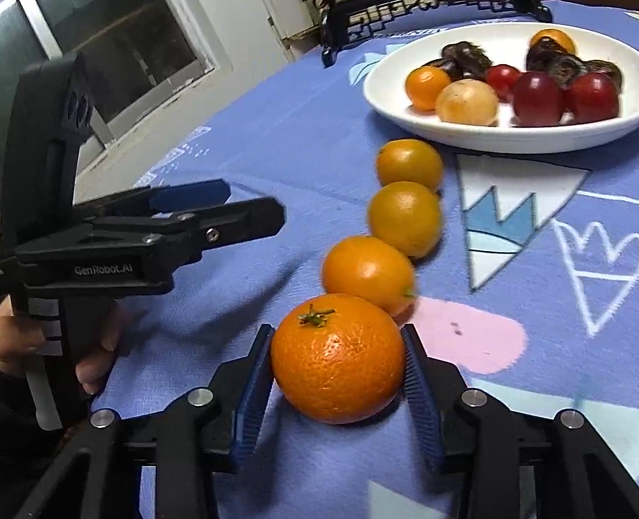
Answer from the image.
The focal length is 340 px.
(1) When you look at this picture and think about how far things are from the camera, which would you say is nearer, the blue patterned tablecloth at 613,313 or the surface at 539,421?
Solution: The surface at 539,421.
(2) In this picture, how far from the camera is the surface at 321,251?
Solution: 7.5 inches.
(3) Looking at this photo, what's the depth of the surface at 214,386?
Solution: 3.4 inches.
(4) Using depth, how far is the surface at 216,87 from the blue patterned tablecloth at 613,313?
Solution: 57.8 inches.
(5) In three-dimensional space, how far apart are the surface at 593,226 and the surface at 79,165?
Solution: 55.8 inches.
